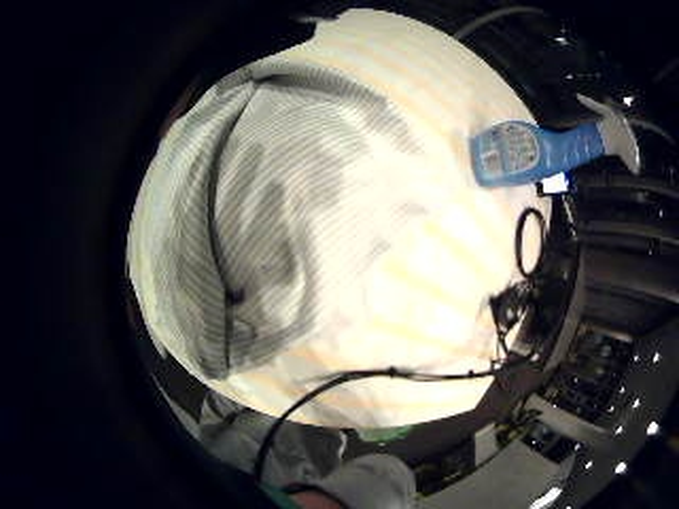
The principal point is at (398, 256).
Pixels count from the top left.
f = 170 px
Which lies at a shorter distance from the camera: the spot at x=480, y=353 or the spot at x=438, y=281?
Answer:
the spot at x=438, y=281
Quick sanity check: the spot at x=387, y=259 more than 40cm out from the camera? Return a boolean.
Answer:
false
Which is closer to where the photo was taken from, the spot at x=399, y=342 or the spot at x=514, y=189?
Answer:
the spot at x=399, y=342
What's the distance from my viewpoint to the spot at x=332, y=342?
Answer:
16.3cm
